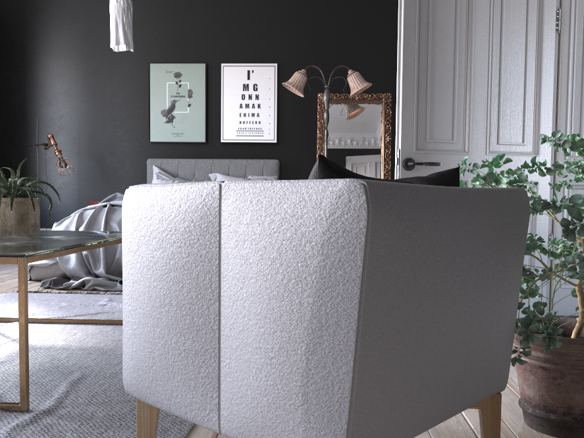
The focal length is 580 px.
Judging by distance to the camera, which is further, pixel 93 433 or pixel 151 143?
pixel 151 143

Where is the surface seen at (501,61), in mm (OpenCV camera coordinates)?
(1320, -992, 3699)

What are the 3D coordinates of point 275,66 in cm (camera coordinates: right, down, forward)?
(-22, -204, 786)

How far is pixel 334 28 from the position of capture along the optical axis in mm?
7853

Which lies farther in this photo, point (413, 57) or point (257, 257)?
point (413, 57)

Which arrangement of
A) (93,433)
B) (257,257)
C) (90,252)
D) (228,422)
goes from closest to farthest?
(257,257)
(228,422)
(93,433)
(90,252)

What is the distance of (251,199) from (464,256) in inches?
18.3

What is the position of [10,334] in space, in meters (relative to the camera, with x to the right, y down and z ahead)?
(-1.55, 0.64, 3.21)

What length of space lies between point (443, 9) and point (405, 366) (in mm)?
3041

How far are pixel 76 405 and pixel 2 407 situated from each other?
243mm

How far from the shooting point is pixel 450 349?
1.23 m

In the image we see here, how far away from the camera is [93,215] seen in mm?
5377

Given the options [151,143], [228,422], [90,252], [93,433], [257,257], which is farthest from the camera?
[151,143]

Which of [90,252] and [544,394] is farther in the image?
[90,252]

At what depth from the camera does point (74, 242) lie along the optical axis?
2.61 m

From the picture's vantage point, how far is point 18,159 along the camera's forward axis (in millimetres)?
8137

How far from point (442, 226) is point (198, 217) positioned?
519 millimetres

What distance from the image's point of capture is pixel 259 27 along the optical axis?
790cm

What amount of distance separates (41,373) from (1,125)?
21.8 feet

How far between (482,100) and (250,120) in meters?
4.62

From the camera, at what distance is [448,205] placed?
1.19 meters

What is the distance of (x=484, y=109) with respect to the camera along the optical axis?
3.68 m

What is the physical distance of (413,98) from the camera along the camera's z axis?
3.57m
